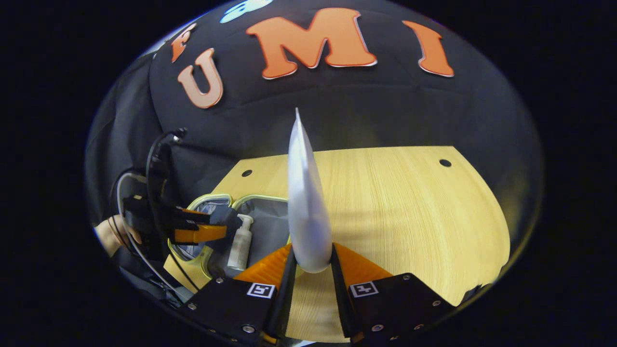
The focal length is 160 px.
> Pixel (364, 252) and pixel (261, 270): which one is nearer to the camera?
Pixel (261, 270) is closest.
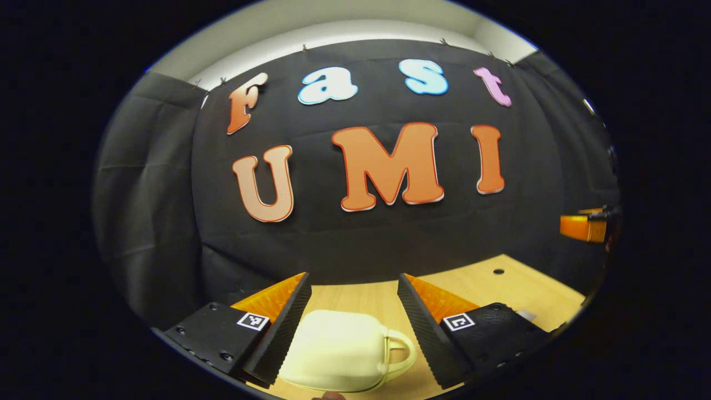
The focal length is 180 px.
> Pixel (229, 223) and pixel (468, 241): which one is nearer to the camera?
Pixel (468, 241) is closest.
